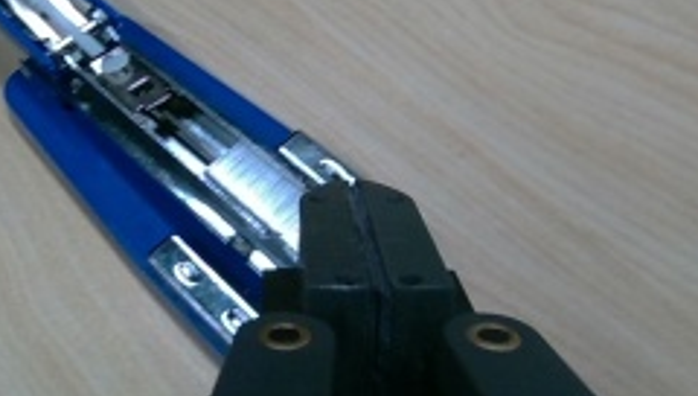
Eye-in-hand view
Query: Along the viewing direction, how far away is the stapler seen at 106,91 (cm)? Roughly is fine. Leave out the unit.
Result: 16
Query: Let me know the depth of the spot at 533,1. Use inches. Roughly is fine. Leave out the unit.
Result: 9
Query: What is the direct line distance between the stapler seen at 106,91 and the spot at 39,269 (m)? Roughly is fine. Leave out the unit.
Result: 0.05
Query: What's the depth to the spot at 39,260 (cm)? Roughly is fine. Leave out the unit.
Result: 17
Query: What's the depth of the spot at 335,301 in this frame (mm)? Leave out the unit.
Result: 77
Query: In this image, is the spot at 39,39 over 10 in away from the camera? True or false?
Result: false
